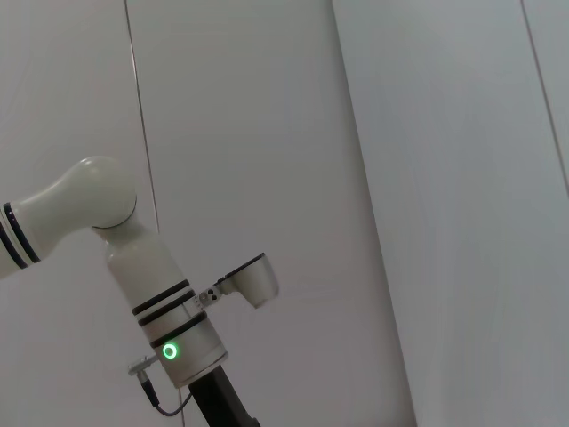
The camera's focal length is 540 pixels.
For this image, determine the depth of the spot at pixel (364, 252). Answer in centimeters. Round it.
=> 93 cm
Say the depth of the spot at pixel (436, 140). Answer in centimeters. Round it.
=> 73 cm
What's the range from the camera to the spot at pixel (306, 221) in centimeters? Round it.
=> 91 cm
